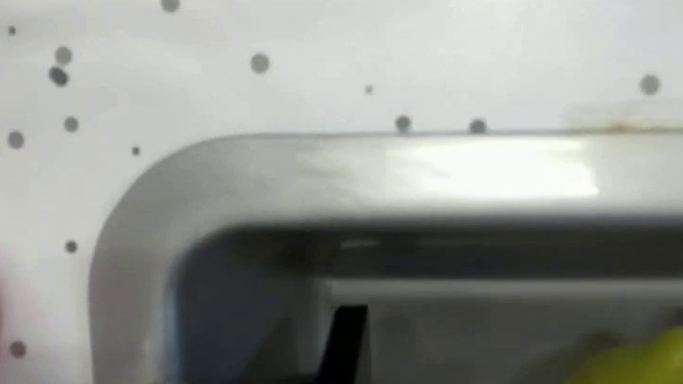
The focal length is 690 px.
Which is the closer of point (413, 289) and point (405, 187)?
point (405, 187)

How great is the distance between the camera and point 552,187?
0.361 ft

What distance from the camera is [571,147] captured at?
0.109 metres

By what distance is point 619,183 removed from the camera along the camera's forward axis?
0.353 feet

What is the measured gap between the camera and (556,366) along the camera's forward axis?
0.524 ft

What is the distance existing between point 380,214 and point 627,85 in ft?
0.149

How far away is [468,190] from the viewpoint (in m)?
0.113

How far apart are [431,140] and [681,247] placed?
0.241ft

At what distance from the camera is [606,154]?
0.352 feet

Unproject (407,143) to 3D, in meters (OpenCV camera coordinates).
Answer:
(0.011, -0.008, 0.114)

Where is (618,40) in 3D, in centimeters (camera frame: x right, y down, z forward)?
(4.3, -2.4, 10.5)

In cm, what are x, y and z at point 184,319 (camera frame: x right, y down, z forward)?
(-2.7, 2.3, 12.6)

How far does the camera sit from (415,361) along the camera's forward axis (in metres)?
0.166

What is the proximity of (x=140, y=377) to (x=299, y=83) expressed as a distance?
5.7 centimetres

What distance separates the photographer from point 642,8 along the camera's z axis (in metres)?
0.104

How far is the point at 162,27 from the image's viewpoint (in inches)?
4.79

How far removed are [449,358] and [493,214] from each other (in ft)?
0.204

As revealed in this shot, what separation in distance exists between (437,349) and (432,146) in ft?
0.228

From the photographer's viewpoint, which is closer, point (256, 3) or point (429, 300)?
point (256, 3)

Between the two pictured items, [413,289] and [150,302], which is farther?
[413,289]

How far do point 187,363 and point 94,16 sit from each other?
6.1 centimetres
